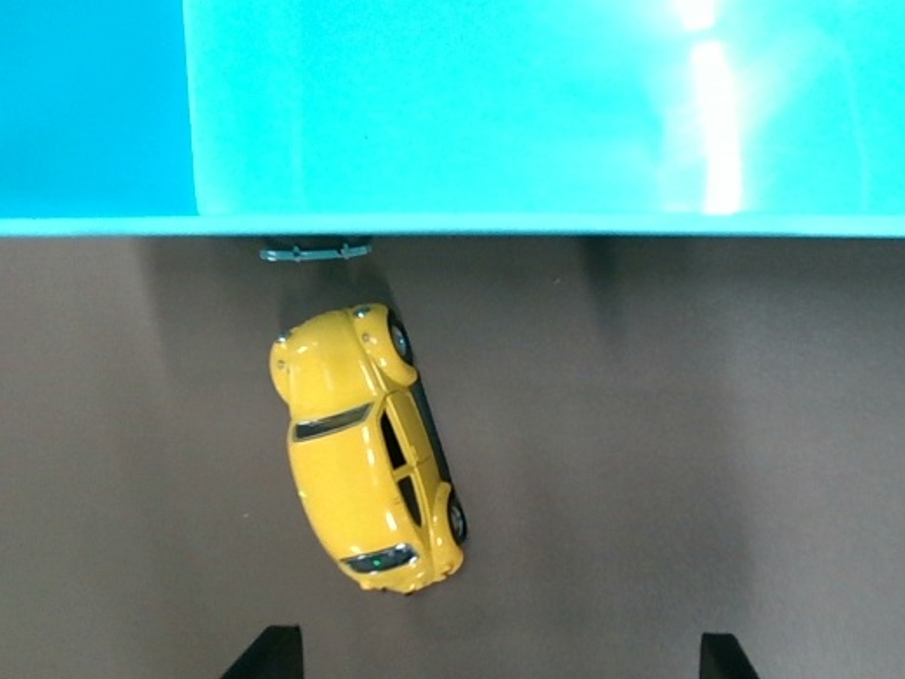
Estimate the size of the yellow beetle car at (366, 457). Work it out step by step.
Actual span ≈ 10.3 cm
Opposite edges: (321, 316), (410, 593)
Span in the image = sqrt((410 - 321)^2 + (593 - 316)^2) = 291 px
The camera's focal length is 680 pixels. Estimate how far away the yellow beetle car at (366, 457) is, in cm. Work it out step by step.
Depth = focal length * actual span / span in the image = 680 * 10.3 / 291 = 24.1 cm
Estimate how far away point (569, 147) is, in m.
0.228
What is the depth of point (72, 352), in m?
0.269
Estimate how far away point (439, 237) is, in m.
0.240
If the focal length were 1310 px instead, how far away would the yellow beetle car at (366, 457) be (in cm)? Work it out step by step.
Depth = focal length * actual span / span in the image = 1310 * 10.3 / 291 = 46.4 cm
